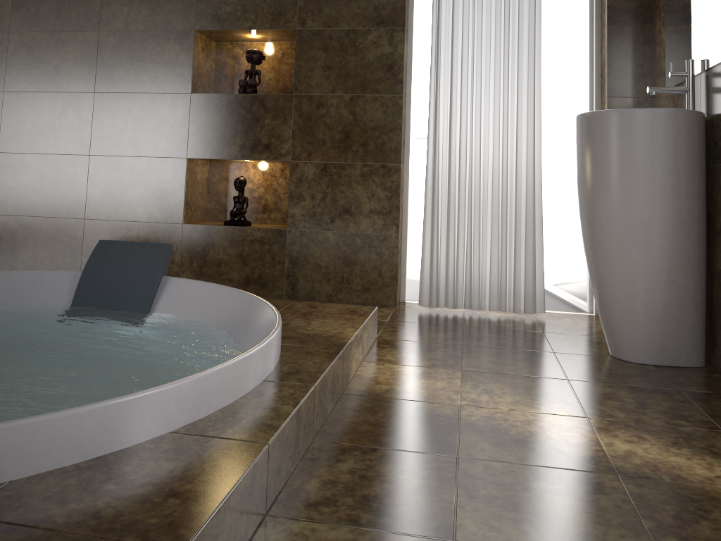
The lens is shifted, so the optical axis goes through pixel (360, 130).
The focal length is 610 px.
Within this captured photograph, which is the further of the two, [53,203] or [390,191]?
[53,203]

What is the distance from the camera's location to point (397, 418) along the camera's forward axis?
157cm

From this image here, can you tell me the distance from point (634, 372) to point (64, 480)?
179 centimetres

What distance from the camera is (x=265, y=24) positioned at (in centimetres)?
332

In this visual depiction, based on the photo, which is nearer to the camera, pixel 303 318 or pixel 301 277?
pixel 303 318

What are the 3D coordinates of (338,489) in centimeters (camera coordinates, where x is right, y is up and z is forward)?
(-4, -70, 119)

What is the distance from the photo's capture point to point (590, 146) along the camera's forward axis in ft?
7.39

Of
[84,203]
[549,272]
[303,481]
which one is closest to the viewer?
[303,481]

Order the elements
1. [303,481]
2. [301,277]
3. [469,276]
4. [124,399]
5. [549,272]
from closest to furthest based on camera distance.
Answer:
1. [124,399]
2. [303,481]
3. [469,276]
4. [301,277]
5. [549,272]

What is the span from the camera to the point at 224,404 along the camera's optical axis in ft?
4.18

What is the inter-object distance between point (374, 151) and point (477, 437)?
181cm

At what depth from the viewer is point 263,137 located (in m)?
3.26

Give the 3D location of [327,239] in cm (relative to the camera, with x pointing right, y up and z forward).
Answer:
(-17, -57, 315)

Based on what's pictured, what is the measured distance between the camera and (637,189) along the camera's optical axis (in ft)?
6.94

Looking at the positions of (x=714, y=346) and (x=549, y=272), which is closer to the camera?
(x=714, y=346)

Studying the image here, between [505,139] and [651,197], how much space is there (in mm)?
953

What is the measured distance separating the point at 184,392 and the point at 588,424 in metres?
1.05

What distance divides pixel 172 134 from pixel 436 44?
1.51 meters

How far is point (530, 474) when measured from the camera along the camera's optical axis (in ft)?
4.21

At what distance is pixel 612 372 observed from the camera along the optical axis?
205cm

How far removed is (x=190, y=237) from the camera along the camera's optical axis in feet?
10.8

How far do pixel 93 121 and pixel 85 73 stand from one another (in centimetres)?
28

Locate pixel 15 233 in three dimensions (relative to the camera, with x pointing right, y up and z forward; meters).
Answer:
(-1.97, -0.59, 3.46)
